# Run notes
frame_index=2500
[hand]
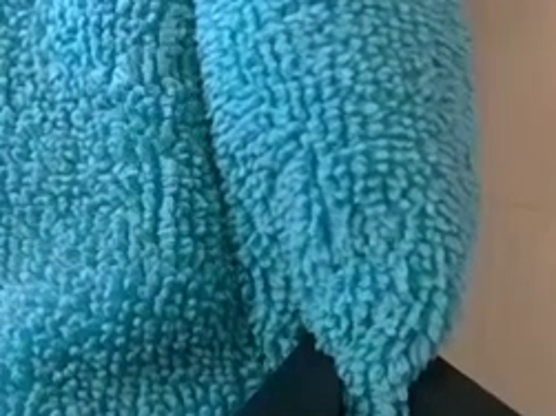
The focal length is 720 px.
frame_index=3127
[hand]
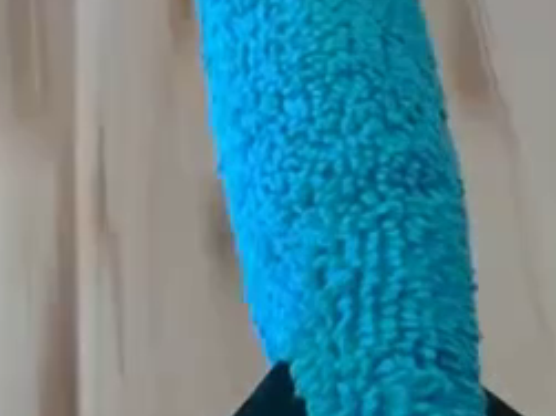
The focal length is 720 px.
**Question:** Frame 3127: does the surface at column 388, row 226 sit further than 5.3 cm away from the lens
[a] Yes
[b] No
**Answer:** a

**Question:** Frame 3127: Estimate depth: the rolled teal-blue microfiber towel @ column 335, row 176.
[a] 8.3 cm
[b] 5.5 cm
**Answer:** a

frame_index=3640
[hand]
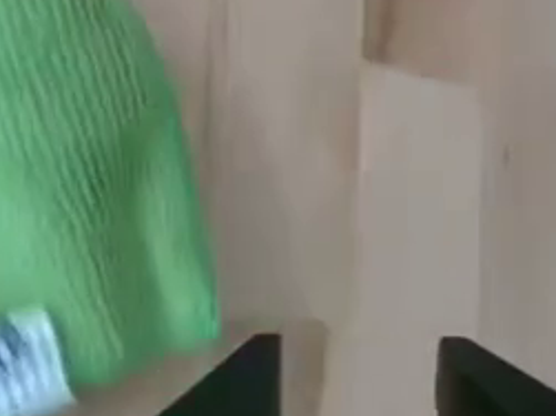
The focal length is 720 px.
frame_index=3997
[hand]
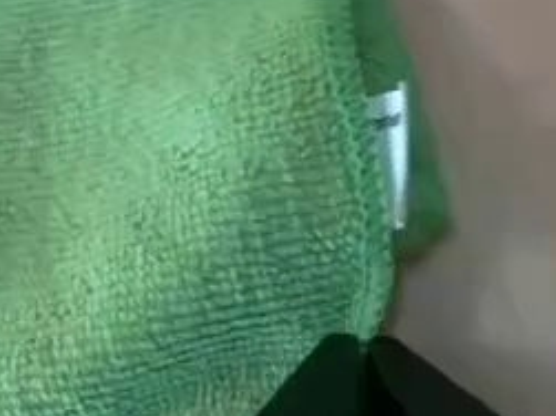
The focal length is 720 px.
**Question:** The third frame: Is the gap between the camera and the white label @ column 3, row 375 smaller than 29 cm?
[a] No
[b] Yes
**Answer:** b

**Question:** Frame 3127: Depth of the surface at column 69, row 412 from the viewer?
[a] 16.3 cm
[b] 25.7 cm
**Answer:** b

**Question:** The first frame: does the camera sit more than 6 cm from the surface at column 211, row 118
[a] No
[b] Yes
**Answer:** b

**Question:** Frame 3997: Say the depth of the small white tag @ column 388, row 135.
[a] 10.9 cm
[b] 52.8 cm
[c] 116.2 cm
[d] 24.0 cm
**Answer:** a

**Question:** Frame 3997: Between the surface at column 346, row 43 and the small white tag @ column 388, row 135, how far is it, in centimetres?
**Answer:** 1.6 cm

